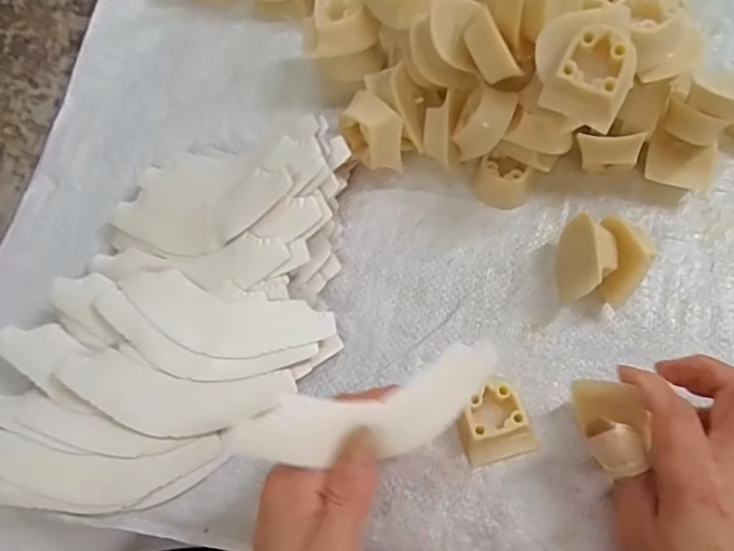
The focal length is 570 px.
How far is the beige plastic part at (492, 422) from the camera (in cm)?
30.2
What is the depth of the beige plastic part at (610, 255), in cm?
31.9
